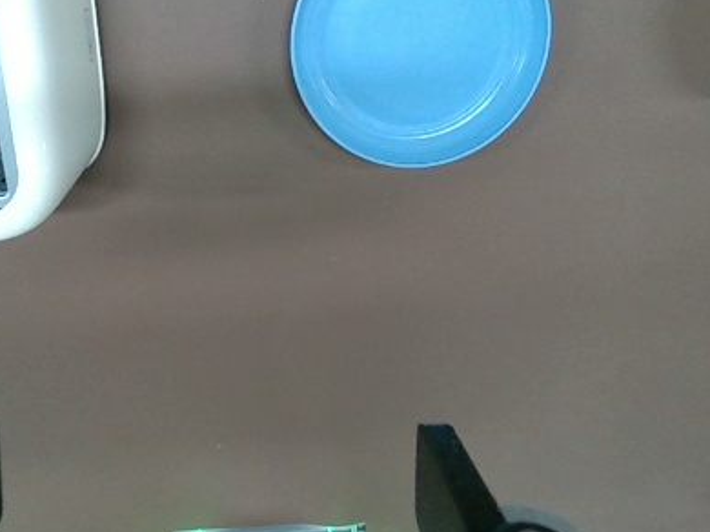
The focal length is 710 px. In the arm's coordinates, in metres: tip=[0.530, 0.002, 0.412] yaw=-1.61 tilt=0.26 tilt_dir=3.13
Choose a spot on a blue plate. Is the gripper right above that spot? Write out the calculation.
Blue plate: pixel (421, 35)
Spot straight below the gripper: (236, 68)
Error right in the image ≈ 0.146 m
Error up in the image ≈ 0.023 m
Image right, in the arm's axes = (cos(yaw), sin(yaw)) = (cos(-1.61), sin(-1.61)) = (-0.039, -0.999)
Image up, in the arm's axes = (-sin(yaw), cos(yaw)) = (0.999, -0.039)
Move = error right × image right + error up × image up = 0.146 × (-0.039, -0.999) + 0.023 × (0.999, -0.039) = (0.017, -0.147) m
Target = tip + move = (0.530, 0.002) + (0.017, -0.147) = (0.547, -0.145) m
Length of the move = √(0.017² + (-0.147)²) = 0.148 m
Lined up (within 0.02 m)? 0.148 ≥ 0.02, so no
